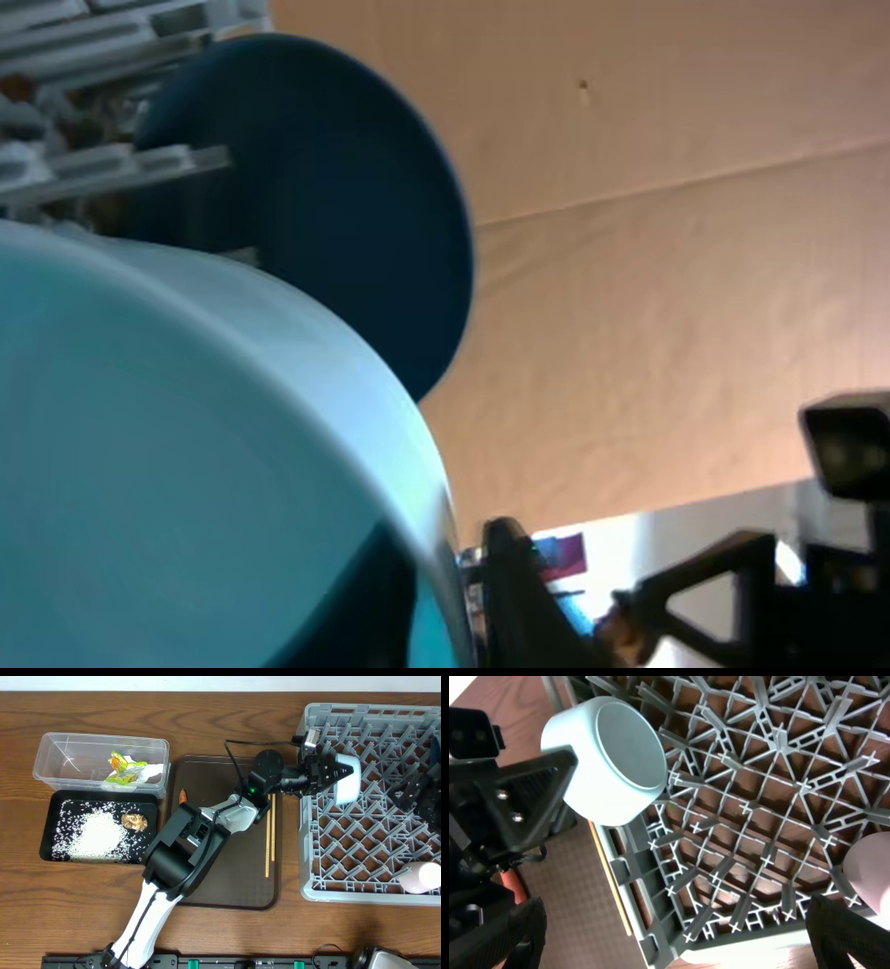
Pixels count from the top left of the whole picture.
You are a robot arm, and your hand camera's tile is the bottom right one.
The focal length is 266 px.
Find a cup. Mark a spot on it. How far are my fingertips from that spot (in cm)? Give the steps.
Where the fingertips would meet: pixel (678, 918), depth ≈ 9.5 cm
Cup: pixel (614, 761), depth ≈ 19.9 cm
Forward = object depth − fingertip depth = 19.9 − 9.5 = 10.4 cm
Right of the fingertips ≈ -4.8 cm
Down from the fingertips ≈ -8.0 cm
Distance = √(forward² + right² + down²) = √(10.4² + (-4.8)² + (-8.0)²) = 14.0 cm
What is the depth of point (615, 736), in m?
0.21
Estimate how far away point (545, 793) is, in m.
0.20
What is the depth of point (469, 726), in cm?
21.8
